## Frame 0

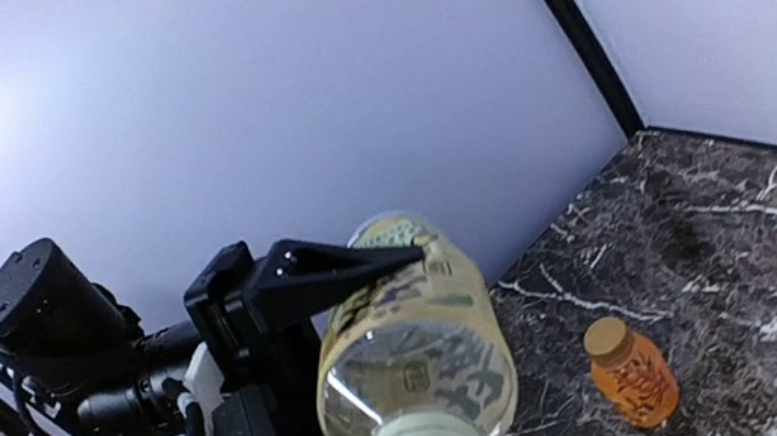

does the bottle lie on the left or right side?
Right.
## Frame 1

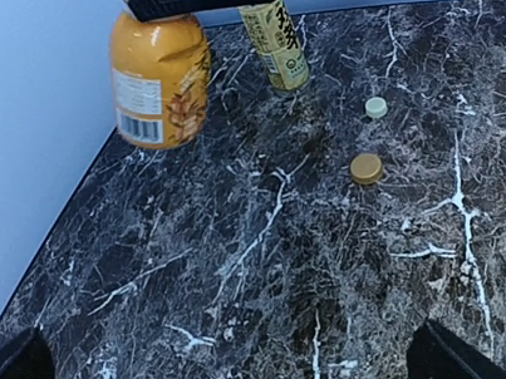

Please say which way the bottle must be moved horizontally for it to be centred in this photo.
Right.
